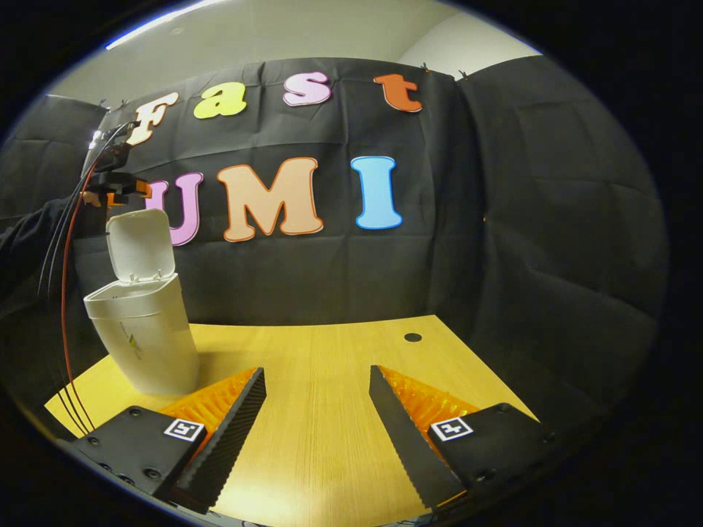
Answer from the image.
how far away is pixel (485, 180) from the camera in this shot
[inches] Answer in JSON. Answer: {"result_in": 32.7}
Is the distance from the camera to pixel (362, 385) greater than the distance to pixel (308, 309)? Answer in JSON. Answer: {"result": false}
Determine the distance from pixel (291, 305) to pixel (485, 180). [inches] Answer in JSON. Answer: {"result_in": 37.5}
